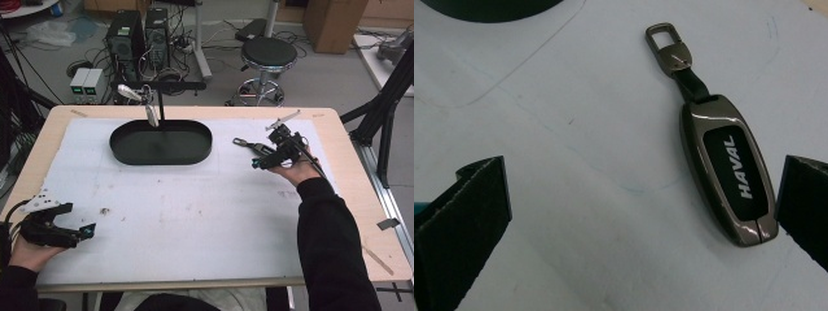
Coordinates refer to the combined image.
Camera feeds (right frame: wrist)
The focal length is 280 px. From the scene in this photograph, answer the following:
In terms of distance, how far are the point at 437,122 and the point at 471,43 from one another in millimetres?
61

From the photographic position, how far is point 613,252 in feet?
0.50

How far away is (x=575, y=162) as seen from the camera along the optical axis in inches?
6.58

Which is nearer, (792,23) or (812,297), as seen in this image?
(812,297)

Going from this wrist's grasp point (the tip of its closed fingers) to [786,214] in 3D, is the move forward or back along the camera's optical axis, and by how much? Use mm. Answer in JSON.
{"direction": "back", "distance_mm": 20}

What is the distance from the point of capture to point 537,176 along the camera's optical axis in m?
0.16

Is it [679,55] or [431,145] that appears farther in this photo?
[679,55]

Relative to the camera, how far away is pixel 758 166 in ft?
0.51

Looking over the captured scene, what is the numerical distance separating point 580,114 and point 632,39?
69mm

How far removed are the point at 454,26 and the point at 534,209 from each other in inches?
5.64

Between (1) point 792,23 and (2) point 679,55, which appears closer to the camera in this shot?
(2) point 679,55

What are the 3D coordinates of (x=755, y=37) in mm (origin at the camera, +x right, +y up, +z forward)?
(98, 86, 207)

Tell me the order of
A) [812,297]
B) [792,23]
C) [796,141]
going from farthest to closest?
[792,23], [796,141], [812,297]

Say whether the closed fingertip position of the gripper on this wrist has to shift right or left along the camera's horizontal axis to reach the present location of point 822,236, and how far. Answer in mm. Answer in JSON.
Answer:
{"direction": "right", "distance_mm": 51}

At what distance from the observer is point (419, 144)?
0.16 metres

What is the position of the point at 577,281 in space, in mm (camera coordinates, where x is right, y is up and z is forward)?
(-23, -67, 147)

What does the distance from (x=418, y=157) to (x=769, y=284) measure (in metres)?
0.21

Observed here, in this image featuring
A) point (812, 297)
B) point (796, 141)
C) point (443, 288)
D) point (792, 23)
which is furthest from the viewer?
point (792, 23)

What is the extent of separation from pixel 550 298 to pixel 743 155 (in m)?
0.13

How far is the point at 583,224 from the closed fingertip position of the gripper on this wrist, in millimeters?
59

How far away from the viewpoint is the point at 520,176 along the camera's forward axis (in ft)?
0.53

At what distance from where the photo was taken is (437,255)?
59 mm

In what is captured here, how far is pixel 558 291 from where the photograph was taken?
14.5 cm

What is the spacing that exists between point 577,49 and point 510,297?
0.16 m

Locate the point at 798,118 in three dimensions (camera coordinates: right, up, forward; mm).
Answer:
(117, 24, 188)

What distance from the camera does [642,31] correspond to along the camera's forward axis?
0.660 ft

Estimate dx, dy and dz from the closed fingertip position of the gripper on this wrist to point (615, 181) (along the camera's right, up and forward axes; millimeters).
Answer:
(-8, -7, 53)
